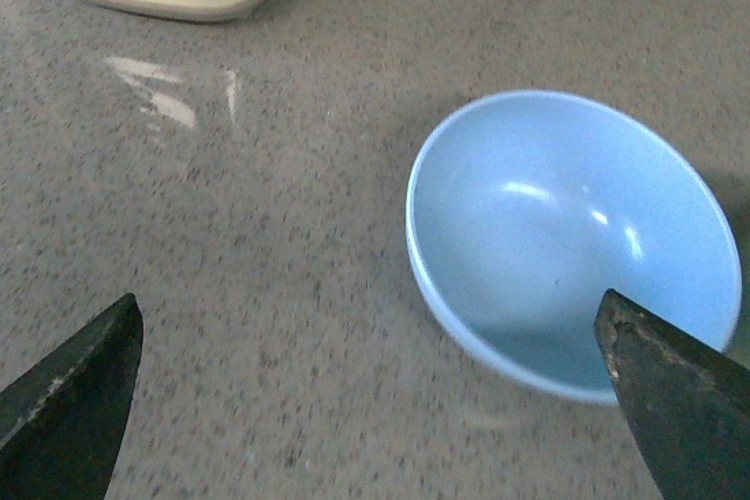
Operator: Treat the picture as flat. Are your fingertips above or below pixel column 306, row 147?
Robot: below
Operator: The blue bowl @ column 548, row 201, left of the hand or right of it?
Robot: right
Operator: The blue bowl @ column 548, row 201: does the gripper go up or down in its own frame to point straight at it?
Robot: down
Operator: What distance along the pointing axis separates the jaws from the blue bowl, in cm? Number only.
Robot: 15.3
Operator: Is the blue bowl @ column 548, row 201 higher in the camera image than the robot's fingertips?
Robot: yes
